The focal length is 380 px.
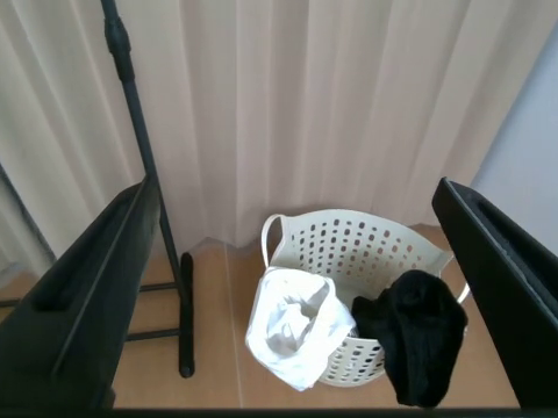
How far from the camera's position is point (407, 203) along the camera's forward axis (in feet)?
4.35

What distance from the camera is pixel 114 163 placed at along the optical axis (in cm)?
101.9

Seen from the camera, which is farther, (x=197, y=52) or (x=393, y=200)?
(x=393, y=200)

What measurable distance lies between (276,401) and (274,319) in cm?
32.3

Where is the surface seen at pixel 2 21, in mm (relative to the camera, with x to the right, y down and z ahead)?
(-558, -380, 746)

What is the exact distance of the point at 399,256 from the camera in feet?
3.40

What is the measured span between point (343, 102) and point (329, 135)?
10.4 centimetres

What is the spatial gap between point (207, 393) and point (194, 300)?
0.29 metres

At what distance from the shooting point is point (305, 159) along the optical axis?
107.3cm

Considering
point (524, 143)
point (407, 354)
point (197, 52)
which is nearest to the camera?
point (407, 354)

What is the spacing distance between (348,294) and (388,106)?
582mm

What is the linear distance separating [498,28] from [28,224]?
52.78 inches

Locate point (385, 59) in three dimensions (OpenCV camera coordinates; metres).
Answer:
(0.255, -0.357, 0.907)

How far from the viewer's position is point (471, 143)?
1.15 m

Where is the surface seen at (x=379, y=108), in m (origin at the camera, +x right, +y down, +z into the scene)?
(0.269, -0.267, 1.010)

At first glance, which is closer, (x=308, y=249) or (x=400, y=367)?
(x=400, y=367)

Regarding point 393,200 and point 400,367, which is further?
point 393,200

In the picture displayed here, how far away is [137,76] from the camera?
2.688 ft

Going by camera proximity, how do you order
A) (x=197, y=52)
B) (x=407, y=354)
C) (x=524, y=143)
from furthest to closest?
(x=524, y=143) > (x=197, y=52) > (x=407, y=354)

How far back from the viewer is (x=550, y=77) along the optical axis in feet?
3.10

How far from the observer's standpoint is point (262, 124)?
1.01 m

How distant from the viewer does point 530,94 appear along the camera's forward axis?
3.305 feet

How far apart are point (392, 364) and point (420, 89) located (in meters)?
0.68
